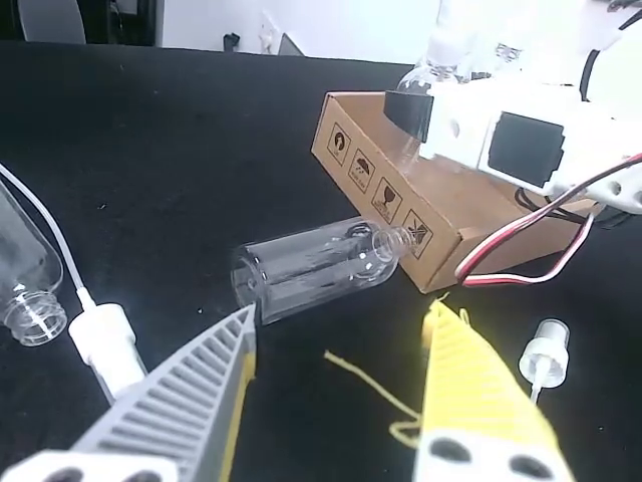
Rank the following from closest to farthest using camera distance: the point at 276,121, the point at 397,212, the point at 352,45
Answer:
the point at 397,212 < the point at 276,121 < the point at 352,45

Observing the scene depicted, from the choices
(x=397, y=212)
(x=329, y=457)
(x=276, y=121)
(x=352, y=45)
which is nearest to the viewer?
(x=329, y=457)

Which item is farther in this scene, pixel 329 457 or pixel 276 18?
pixel 276 18

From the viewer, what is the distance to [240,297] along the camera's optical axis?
0.823 feet

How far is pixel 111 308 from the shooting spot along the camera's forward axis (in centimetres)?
22.4

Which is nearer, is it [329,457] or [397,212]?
[329,457]

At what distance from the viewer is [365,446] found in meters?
0.22

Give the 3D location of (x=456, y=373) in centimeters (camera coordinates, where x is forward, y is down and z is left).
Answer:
(10.7, 3.1, -3.2)

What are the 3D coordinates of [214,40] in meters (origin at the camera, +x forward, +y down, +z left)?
(1.801, -0.793, 0.418)

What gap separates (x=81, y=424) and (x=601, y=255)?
396mm

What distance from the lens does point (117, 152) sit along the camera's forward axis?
0.31 meters

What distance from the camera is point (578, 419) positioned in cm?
25.6

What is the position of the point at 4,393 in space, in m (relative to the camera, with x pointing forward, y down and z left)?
(0.191, 0.064, 0.133)

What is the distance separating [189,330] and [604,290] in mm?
308

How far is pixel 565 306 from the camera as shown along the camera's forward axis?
32.3 cm

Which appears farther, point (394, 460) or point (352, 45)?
point (352, 45)

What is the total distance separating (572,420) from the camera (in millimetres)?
254

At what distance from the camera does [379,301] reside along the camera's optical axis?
28.3 cm

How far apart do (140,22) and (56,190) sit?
68.12 inches

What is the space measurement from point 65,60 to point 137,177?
15.8 cm

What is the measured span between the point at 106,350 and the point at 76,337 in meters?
0.02

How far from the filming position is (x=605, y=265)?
374 mm

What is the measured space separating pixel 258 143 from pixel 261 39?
4.607ft
